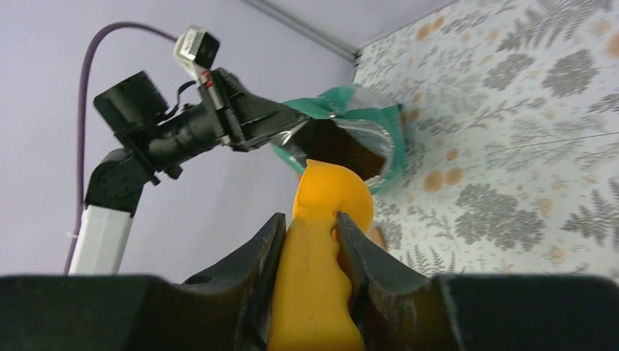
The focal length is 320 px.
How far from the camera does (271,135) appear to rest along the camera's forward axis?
38.7 centimetres

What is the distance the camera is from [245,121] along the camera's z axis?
0.384m

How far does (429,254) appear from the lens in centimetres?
49.9

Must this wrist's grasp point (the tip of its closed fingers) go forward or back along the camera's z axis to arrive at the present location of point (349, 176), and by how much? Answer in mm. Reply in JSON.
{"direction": "forward", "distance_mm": 39}

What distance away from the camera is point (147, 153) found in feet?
1.299

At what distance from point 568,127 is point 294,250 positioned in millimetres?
426

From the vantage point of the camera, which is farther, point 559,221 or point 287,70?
point 287,70

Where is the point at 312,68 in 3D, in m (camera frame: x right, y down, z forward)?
(-0.001, -0.326, 0.930)

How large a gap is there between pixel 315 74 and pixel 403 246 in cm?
59.2

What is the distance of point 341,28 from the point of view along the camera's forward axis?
87.2 centimetres

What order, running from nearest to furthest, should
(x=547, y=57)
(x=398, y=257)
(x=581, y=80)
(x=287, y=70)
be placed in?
(x=581, y=80)
(x=547, y=57)
(x=398, y=257)
(x=287, y=70)

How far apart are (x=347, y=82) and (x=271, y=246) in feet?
2.995

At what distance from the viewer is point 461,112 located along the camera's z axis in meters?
0.527

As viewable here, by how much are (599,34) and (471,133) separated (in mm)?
184

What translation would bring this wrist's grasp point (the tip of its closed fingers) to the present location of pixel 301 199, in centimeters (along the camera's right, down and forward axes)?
(-0.5, -0.7, 2.3)

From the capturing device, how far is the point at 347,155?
0.395 m

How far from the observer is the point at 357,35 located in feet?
2.898

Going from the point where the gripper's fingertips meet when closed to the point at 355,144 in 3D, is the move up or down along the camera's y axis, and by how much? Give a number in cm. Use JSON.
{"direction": "up", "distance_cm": 6.1}

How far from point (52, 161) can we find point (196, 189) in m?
0.307

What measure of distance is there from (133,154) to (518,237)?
485mm

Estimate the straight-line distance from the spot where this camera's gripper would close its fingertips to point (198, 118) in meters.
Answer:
0.287

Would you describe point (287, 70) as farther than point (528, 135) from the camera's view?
Yes

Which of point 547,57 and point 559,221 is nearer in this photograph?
point 559,221

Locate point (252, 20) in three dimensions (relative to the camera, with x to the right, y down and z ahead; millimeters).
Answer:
(-160, -424, 843)

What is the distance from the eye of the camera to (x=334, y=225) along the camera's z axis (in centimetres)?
13.4

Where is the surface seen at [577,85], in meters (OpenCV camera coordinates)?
(0.327, -0.116, 0.385)

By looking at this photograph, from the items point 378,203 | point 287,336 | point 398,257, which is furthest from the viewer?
point 378,203
